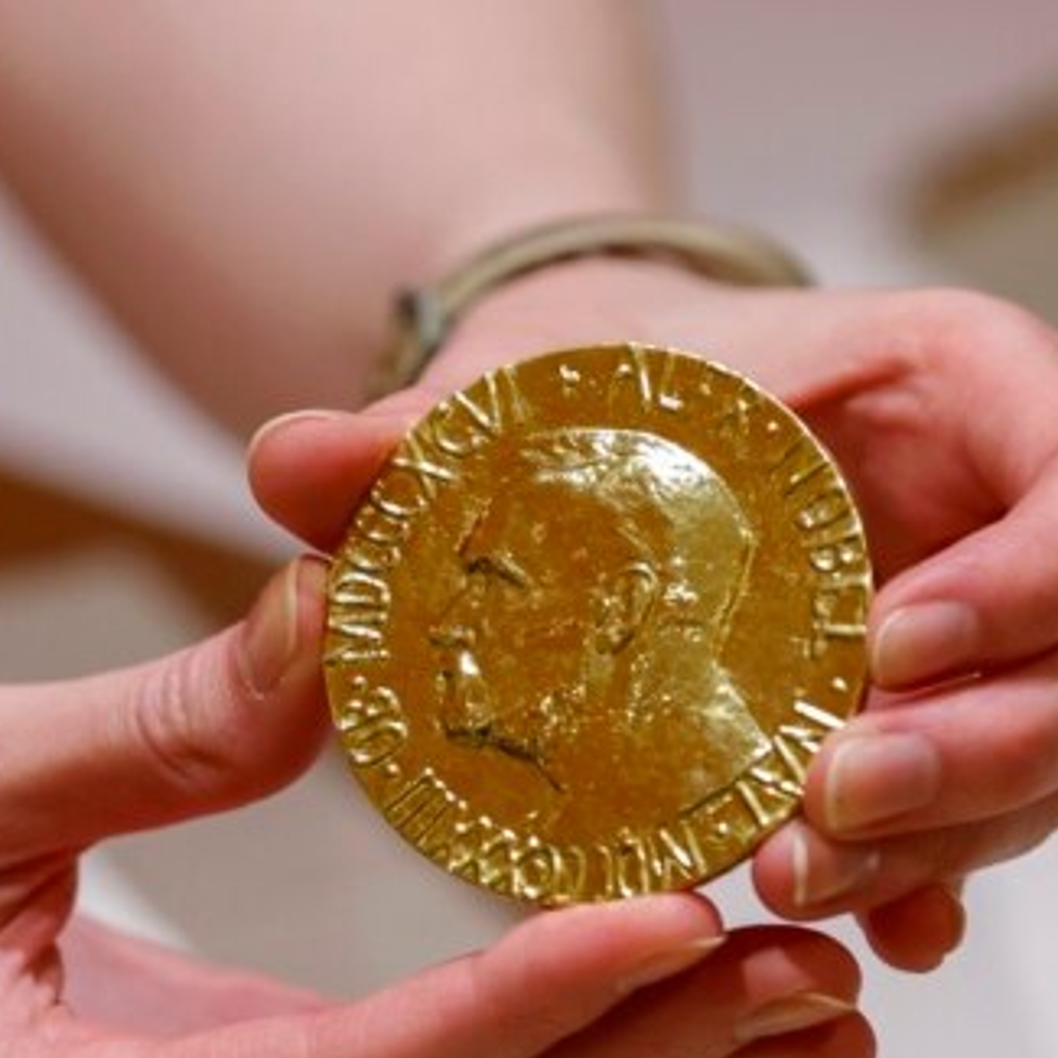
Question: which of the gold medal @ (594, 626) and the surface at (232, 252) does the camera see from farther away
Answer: The surface at (232, 252)

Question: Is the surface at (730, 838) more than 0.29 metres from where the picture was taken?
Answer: Yep

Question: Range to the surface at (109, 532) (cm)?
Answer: 74.8 centimetres

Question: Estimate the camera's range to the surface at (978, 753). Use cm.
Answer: 47.5 centimetres

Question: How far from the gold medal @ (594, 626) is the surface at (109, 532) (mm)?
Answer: 258 millimetres

